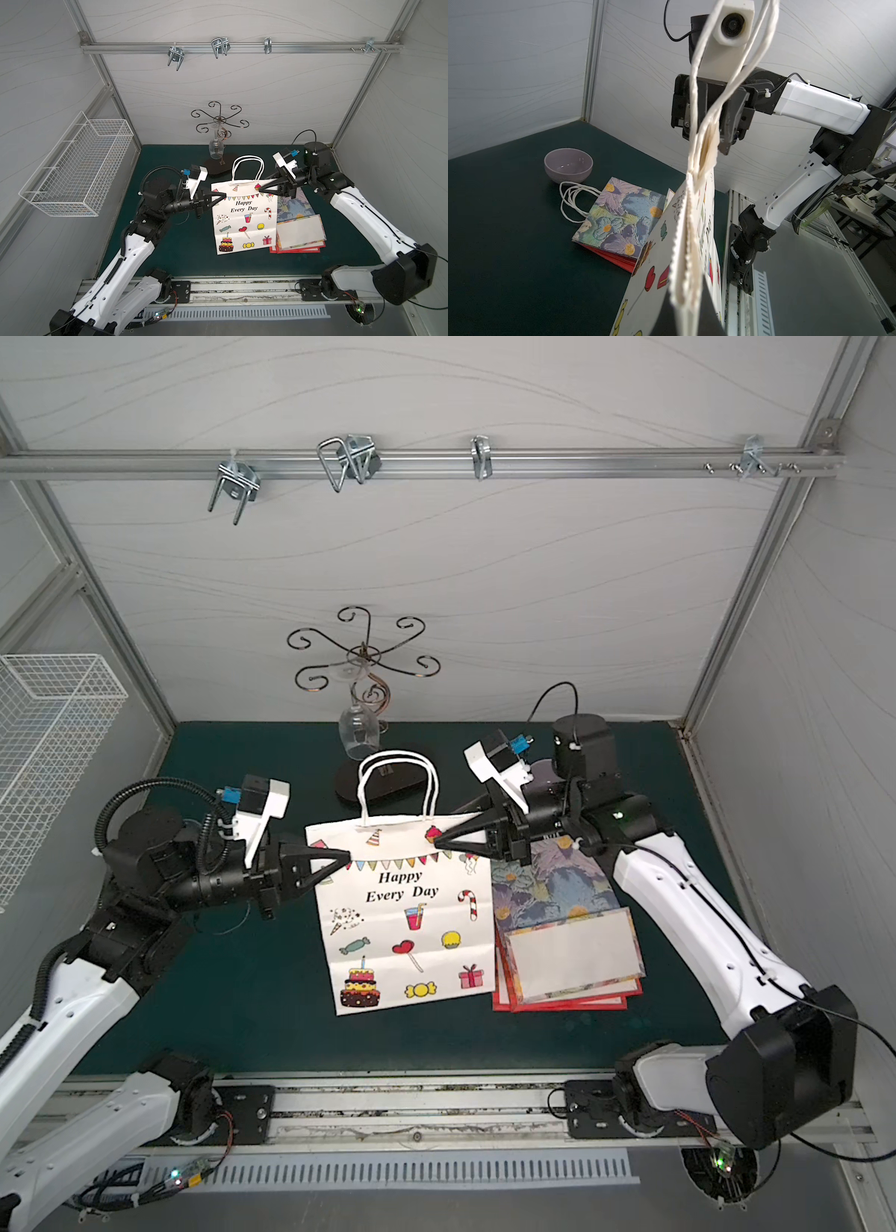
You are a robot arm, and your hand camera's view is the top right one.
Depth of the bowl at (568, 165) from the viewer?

0.570m

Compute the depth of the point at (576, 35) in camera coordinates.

0.680m

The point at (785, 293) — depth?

0.498m

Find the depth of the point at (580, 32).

0.690m

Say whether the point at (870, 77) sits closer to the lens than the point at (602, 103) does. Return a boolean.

true

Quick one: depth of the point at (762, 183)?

0.770m

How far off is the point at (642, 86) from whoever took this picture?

0.767m

